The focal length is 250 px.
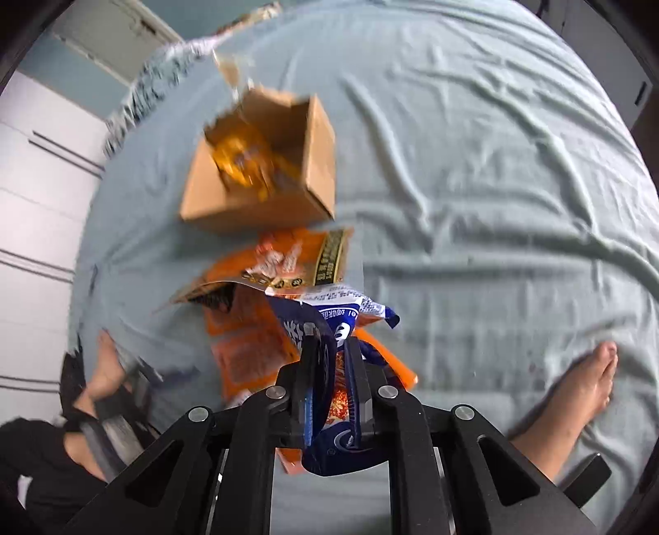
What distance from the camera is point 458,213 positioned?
184mm

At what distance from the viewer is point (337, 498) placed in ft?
0.49

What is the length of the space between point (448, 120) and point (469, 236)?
146 mm

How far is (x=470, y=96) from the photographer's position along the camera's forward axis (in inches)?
8.28

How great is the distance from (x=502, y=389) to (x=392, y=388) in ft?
0.35

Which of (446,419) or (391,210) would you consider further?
(391,210)

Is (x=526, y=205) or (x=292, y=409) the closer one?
(x=292, y=409)

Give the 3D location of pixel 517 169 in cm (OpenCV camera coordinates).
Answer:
(15.8, -9.0, 16.2)

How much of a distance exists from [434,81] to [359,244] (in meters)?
0.26

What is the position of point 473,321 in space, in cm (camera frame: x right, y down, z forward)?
(9.7, 3.0, 15.3)

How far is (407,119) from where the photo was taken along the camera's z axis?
250mm

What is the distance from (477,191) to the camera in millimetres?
179

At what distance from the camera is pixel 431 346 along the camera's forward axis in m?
0.16

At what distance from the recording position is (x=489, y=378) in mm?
134

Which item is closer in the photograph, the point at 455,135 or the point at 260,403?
the point at 260,403

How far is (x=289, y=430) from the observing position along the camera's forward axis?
67 mm

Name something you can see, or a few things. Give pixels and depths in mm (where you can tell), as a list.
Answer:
- cardboard box (264, 165): 290 mm
- bed sheet (494, 206): 167 mm
- blue-and-white snack packet (330, 329)
